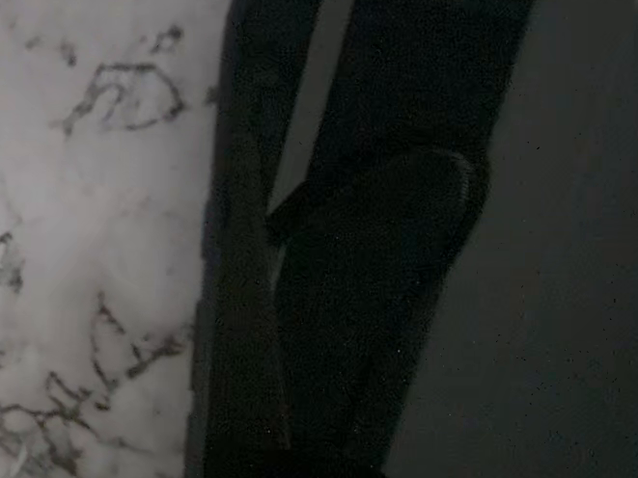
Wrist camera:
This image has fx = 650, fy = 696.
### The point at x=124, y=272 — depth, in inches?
approximately 3.5 inches

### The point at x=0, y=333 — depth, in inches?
approximately 3.4 inches

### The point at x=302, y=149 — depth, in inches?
approximately 3.6 inches

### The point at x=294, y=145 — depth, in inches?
approximately 3.6 inches

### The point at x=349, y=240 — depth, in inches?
approximately 3.6 inches

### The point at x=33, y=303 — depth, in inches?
approximately 3.4 inches

